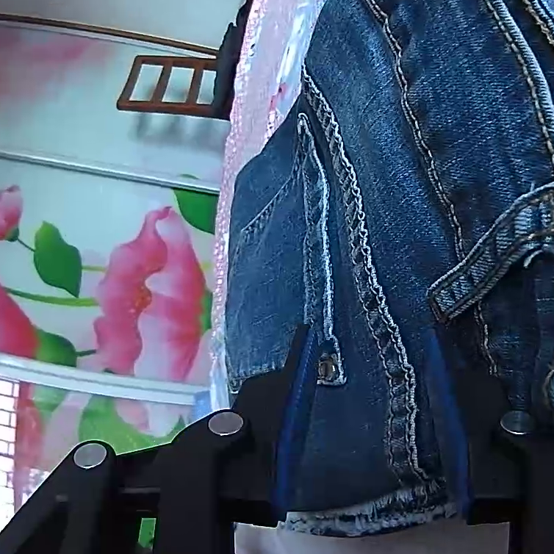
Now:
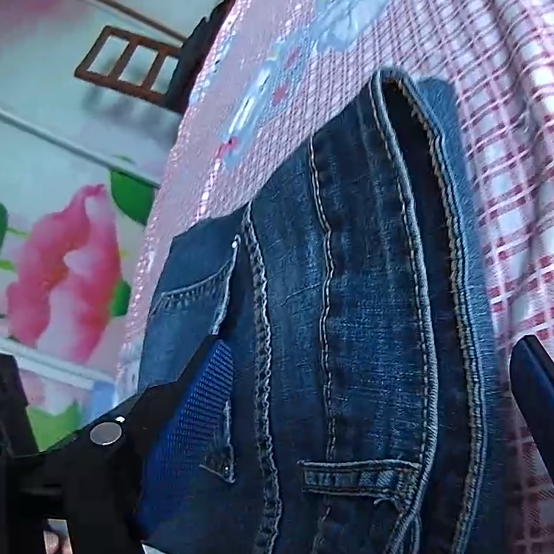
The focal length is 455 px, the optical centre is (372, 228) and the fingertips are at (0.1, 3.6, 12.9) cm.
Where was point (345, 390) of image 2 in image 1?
[450, 154]
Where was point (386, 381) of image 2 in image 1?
[488, 110]
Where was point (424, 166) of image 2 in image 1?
out of view
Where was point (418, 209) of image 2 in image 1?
out of view
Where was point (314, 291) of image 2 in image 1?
[387, 88]
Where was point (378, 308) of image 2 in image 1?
[452, 42]
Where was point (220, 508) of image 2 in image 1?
[341, 418]
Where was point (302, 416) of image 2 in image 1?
[414, 233]
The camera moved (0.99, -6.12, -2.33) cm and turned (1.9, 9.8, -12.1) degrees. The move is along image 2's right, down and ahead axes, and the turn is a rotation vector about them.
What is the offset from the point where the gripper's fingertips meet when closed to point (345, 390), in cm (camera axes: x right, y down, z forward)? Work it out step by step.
Match in image 1: (450, 154)
Lens distortion: small
With the camera's turn undone = (450, 154) rotated by (-1.9, -9.8, 12.1) degrees = (384, 180)
Shift in y = 180 - 390 = -210 px
Pixels from centre = 180 - 228 = -48 px
Depth = (focal length × move down - pixels from centre × move ahead) / shift = (455 × (-6.12) - (-48) × (-2.33)) / (-210) = (-2784.6 - 111.84) / (-210) = -2896.44 / (-210) = 13.8 cm
Right of the camera ≈ -0.8 cm
Down from the camera ≈ 5.2 cm
Offset = (right, down, depth) - fingertips = (-0.8, 5.2, 13.8) - (0.1, 3.6, 12.9) = (-0.9, 1.6, 0.9) cm
Between the fingers? maybe
